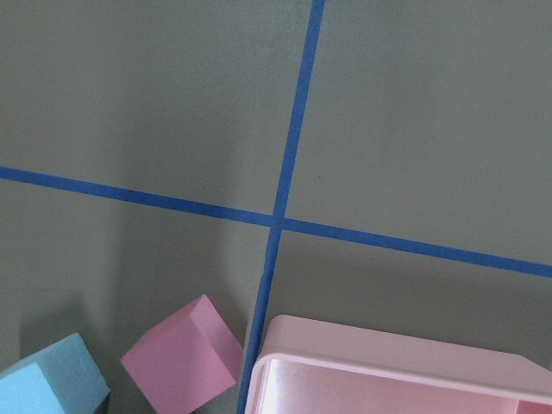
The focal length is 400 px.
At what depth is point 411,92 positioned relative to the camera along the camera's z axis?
0.327m

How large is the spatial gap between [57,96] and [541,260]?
0.429 m

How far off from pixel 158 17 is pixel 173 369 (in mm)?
275

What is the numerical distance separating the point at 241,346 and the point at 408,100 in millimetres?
250

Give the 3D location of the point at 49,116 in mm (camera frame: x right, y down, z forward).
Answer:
(-189, -75, 331)

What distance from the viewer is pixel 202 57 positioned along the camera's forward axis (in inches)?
12.87

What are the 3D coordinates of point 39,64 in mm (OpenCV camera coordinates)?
(-196, -117, 328)

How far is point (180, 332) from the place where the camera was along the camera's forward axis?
28.2 centimetres

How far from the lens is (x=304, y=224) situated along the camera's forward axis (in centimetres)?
33.6

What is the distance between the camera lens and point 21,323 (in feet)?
1.126

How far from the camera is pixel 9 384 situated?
278mm

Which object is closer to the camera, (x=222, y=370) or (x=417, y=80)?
(x=222, y=370)

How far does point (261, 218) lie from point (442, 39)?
0.209 meters

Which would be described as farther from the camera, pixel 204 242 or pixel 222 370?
pixel 204 242

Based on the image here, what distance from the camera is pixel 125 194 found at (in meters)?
0.335

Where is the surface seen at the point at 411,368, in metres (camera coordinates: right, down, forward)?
(0.088, 0.106, 0.259)

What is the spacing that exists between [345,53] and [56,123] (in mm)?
247

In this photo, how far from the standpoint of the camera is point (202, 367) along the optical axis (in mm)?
281

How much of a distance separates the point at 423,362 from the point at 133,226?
0.814 feet

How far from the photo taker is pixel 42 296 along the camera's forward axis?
34.2 cm

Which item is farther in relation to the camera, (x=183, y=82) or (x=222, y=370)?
(x=183, y=82)
